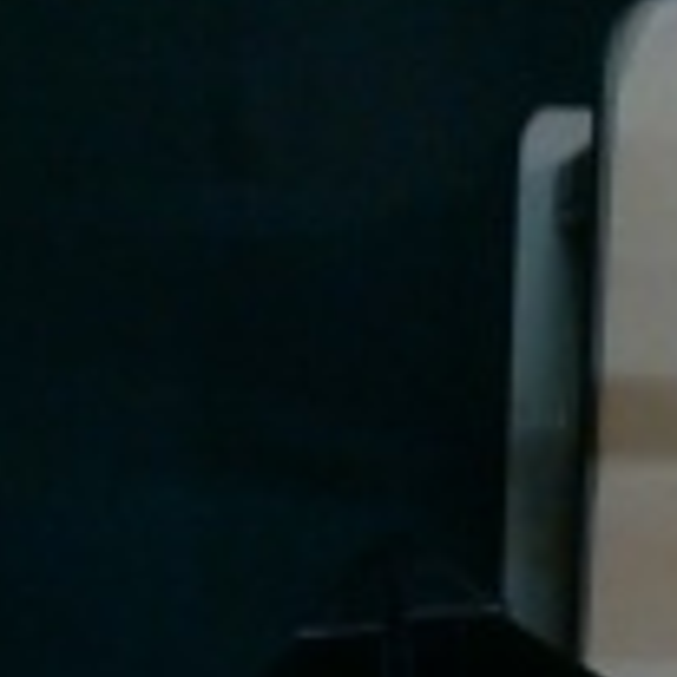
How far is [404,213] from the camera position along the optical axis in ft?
0.725

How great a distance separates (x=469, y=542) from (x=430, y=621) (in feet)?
0.365

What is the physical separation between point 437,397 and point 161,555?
0.219 feet

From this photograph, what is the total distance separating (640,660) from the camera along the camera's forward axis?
0.390 feet

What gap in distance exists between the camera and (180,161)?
0.224 metres

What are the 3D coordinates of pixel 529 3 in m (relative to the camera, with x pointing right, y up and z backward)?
(0.040, 0.052, -0.217)

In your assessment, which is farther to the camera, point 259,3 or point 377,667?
point 259,3

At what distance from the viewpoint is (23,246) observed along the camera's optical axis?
8.97 inches

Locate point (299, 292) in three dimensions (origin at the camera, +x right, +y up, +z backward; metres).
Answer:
(-0.008, 0.007, -0.223)

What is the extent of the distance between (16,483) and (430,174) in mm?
105

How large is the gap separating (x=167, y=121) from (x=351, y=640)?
0.134 m

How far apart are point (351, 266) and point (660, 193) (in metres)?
0.111

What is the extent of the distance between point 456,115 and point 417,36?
15 mm

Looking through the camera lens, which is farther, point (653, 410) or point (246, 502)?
point (246, 502)

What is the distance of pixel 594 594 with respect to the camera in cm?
12.0

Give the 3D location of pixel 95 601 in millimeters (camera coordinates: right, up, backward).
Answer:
(-55, -45, -231)

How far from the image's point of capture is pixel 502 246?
0.720 feet

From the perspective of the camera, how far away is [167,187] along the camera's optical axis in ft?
0.737

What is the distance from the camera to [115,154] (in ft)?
0.739

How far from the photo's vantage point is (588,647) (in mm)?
120

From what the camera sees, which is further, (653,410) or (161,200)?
(161,200)
